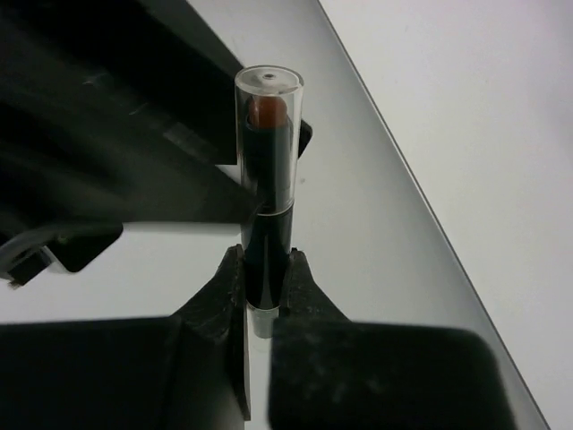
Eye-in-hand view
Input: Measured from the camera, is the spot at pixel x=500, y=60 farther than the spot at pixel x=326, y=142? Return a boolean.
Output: False
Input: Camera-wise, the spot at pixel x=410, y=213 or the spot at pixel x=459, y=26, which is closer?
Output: The spot at pixel x=459, y=26
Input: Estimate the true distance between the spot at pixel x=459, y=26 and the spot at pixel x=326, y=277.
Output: 0.351 metres
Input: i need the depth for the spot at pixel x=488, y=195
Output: 0.348 metres
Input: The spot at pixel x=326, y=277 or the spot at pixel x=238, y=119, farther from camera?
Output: The spot at pixel x=326, y=277
